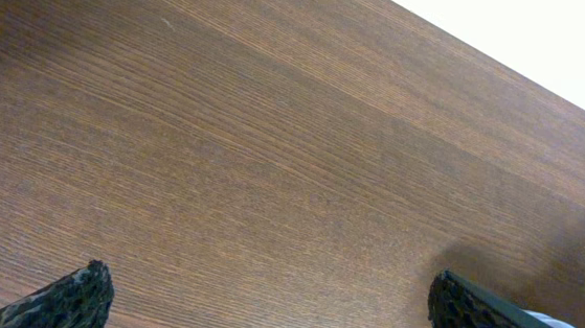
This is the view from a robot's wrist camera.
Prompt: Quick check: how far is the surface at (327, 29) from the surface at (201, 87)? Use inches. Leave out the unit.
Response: 6.0

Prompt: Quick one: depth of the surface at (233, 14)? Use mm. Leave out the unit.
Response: 325

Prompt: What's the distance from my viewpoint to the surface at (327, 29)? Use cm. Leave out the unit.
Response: 36.0

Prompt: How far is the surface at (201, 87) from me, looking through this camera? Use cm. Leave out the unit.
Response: 29.4

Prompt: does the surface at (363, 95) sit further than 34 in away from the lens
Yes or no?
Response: no

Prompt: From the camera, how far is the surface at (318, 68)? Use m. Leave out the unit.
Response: 0.343

